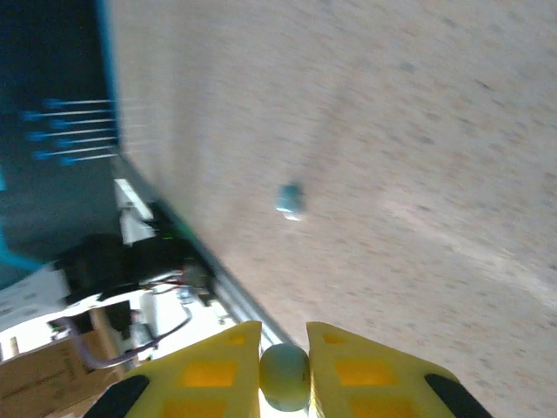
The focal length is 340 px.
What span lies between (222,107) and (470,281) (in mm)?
253

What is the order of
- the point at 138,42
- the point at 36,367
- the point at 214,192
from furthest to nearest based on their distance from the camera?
the point at 36,367 > the point at 138,42 > the point at 214,192

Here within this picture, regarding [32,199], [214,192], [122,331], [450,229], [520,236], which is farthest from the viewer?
[122,331]

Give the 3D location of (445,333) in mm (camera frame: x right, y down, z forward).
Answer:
(95, 70, 195)

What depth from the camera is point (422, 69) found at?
168 millimetres

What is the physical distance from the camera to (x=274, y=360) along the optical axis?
0.085 meters

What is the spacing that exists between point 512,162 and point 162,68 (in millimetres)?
391

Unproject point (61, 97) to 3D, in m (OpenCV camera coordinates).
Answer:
(-0.388, -0.205, 0.599)

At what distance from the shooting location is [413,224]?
194 mm

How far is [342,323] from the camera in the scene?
264mm

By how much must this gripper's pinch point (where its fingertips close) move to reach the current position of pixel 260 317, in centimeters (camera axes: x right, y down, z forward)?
(-2.2, 7.9, 27.6)

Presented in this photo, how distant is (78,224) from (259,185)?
58.9 cm

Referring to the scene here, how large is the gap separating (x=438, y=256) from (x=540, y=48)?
105 millimetres

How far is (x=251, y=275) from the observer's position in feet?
1.184

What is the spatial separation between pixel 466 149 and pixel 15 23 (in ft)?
2.170

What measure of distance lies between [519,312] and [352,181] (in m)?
0.113

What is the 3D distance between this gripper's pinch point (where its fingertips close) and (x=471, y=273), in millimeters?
127

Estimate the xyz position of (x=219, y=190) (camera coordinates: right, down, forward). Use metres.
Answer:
(-0.065, -0.024, 0.371)

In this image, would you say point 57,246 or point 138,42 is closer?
point 138,42

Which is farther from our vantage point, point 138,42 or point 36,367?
point 36,367

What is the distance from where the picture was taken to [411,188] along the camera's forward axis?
19.0 cm

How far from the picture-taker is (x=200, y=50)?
330mm

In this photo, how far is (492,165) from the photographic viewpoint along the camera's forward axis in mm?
154

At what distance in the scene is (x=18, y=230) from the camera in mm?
653

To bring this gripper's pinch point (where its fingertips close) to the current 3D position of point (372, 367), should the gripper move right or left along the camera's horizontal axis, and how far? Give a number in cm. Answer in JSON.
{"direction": "right", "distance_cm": 1.8}

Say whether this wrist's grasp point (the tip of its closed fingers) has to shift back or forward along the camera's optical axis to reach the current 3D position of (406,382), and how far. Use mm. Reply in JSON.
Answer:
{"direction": "back", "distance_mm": 33}

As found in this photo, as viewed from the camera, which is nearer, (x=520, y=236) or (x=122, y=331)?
(x=520, y=236)
